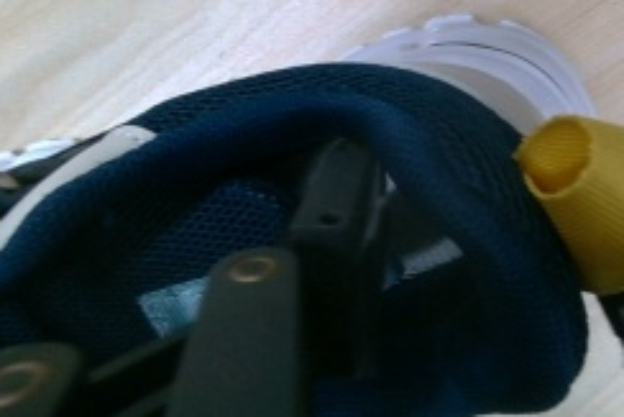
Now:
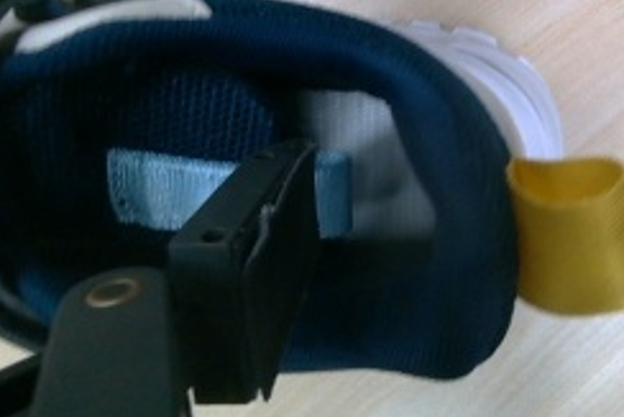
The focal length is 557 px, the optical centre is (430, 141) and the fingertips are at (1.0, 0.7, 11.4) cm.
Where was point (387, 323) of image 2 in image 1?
[463, 371]
